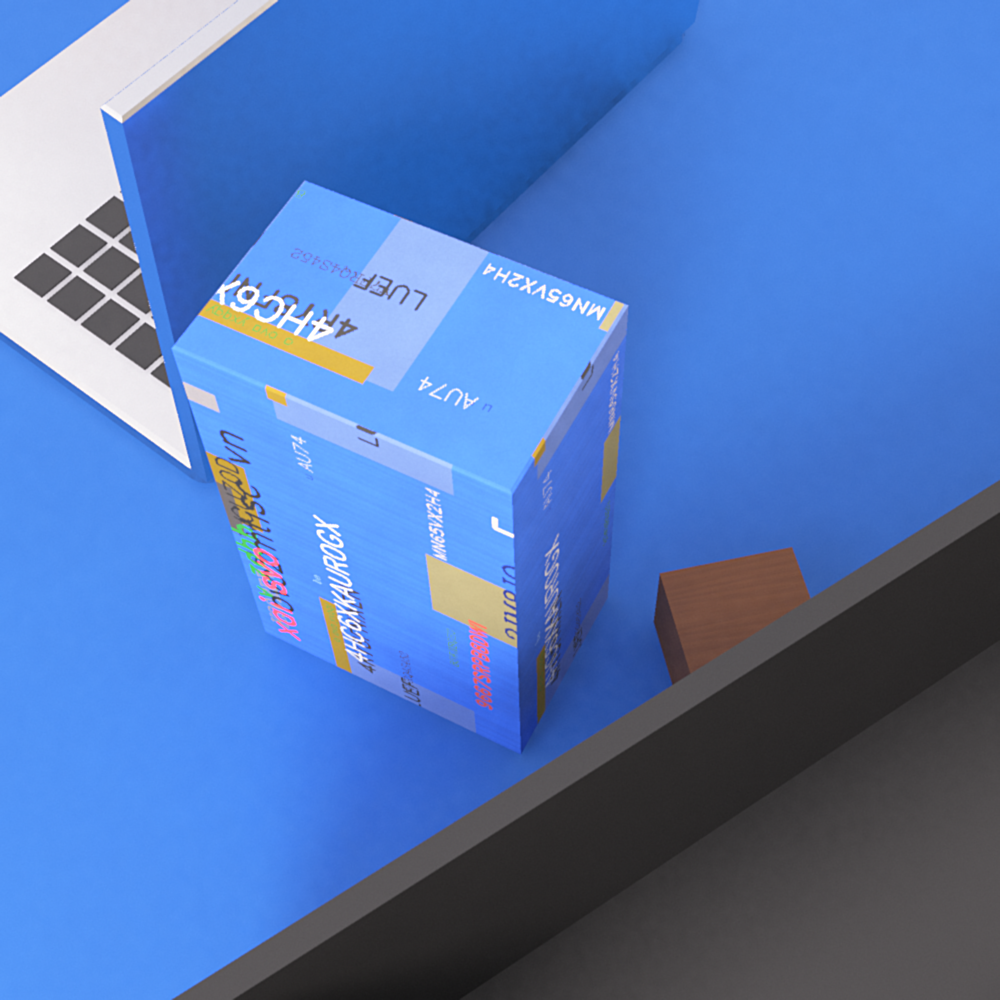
Question: From the camera's viewpoint, is the laptop seen at (251, 136) closer in than the box seen at (414, 454)?
Answer: Nope.

Question: Checking: how far is the surface at (178, 345) from my camera right now?
Answer: Estimated at 39.7 cm.

Question: The surface at (586, 330) is how far from the camera?
Answer: About 39.7 cm.

Question: How far is the surface at (454, 183) from where the picture was taken?
Answer: Estimated at 57.5 cm.

Question: The surface at (826, 491) is how far from the camera?
Answer: Maybe 55.7 cm.

Question: Can you tell if the surface at (441, 685) is more than 30 cm away from the camera?
Answer: Yep.

Question: Checking: how far is the surface at (201, 390) from my camera right now?
Answer: 40.9 cm.

Question: Report the depth value at the surface at (359, 564).
Answer: The depth is 44.8 cm.

